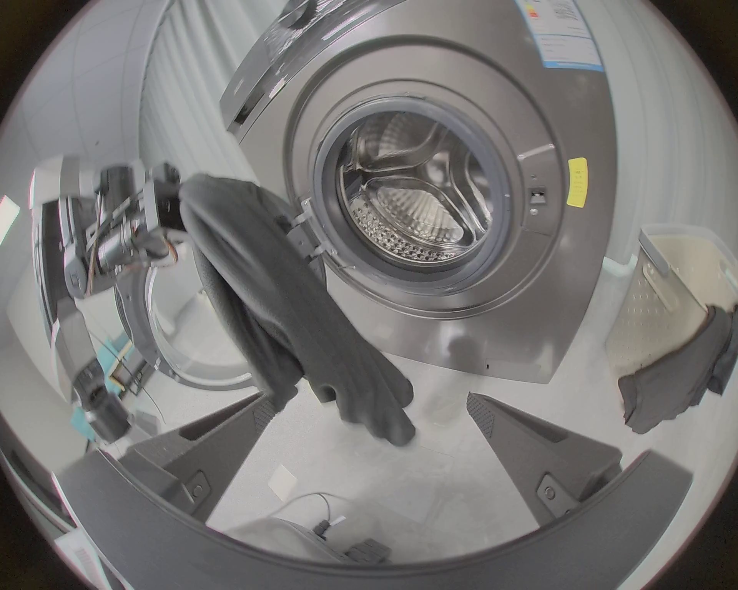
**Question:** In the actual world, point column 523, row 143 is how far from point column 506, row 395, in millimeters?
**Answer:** 533 mm.

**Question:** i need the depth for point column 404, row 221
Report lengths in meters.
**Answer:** 0.595 m.

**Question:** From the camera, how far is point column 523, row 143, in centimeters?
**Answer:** 14.6 cm.

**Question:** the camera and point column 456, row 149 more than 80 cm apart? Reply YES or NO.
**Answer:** NO.

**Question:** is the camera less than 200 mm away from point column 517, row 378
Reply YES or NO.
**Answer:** NO.

